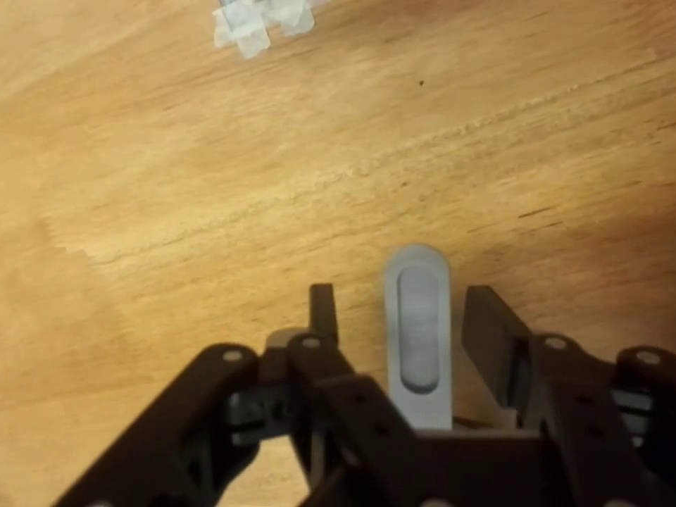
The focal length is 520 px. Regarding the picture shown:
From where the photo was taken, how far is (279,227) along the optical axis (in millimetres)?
216

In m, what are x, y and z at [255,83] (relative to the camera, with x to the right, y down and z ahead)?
(-0.032, -0.066, 0.200)

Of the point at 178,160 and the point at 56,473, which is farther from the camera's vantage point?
the point at 56,473

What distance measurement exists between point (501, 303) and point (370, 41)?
102 mm

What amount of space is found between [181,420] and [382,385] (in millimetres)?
145

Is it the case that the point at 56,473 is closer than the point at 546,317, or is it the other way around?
the point at 546,317

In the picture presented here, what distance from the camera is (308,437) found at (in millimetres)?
110

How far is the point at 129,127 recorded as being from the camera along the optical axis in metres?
0.22

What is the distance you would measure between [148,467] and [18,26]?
219 millimetres

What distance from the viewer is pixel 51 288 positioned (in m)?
0.26

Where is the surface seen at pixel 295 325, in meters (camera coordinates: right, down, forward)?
(-0.019, 0.032, 0.229)

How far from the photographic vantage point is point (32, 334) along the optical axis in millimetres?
272

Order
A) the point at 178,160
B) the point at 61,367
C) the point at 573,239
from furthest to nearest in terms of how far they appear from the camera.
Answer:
the point at 61,367 → the point at 178,160 → the point at 573,239

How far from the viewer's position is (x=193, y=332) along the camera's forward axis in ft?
0.80

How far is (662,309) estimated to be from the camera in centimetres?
19.1

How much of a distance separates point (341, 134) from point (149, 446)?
5.53 inches

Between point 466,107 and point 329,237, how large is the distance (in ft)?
0.23

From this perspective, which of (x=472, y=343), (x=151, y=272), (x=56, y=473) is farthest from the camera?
(x=56, y=473)

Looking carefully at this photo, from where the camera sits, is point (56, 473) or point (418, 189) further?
point (56, 473)

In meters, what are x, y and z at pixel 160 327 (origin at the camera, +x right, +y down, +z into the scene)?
(-0.087, 0.036, 0.248)

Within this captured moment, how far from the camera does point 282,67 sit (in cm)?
19.6

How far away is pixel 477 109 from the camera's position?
7.28 inches

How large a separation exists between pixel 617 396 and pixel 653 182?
92mm
